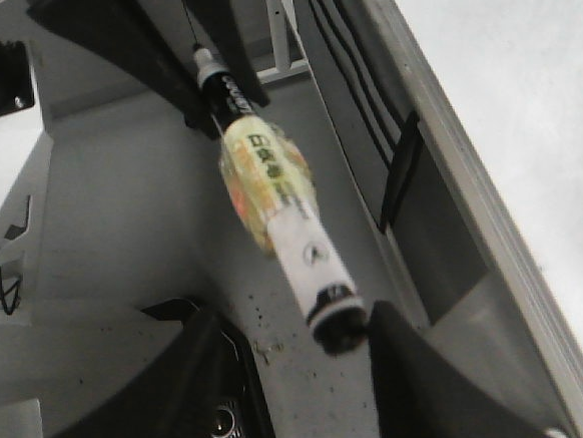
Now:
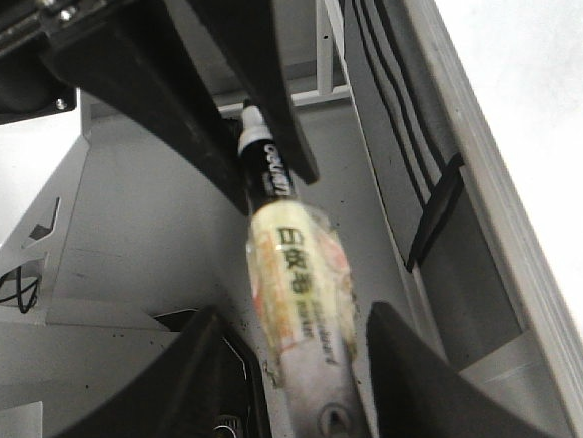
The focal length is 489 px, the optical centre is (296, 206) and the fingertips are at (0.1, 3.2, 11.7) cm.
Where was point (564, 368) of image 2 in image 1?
[523, 292]
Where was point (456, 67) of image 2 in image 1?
[400, 23]
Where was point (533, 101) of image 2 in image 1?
[473, 47]
